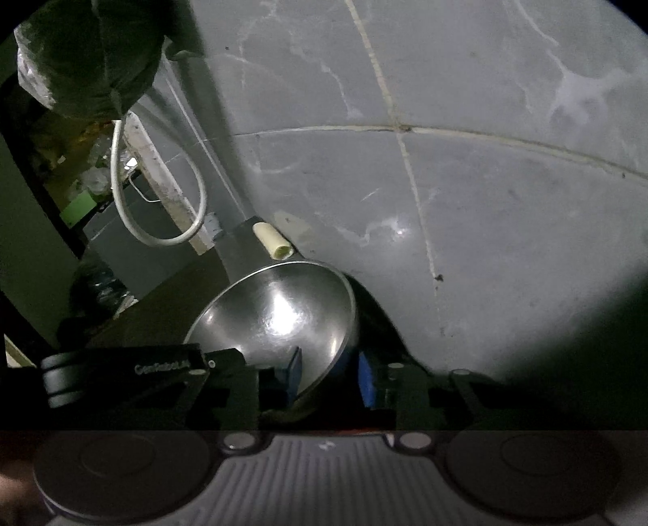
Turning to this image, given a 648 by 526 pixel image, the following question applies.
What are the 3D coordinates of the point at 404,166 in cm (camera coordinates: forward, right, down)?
(7.6, 2.0, -3.1)

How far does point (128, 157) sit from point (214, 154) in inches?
32.58

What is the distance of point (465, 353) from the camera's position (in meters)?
0.109

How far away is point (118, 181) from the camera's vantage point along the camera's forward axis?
0.420m

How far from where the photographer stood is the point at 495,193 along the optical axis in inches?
2.11

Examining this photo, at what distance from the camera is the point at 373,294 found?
0.559 ft

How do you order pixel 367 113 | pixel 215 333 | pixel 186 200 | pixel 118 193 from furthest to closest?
pixel 186 200
pixel 118 193
pixel 215 333
pixel 367 113

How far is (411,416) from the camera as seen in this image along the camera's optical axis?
6.7 centimetres

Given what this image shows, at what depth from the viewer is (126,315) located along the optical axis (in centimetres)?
38.7

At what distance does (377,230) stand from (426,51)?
0.254 ft

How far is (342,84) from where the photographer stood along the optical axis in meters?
0.072

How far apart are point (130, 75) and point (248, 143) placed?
20.8 cm

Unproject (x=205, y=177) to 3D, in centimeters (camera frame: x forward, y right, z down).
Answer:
(55.3, -25.5, -20.9)

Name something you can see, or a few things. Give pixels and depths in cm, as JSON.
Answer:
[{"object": "steel bowl", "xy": [280, 312], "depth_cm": 20.7}]

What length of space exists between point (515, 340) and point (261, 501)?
7.7 cm

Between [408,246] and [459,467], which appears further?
[408,246]

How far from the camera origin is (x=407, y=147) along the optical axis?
0.228ft

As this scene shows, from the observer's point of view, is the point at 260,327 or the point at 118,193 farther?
the point at 118,193
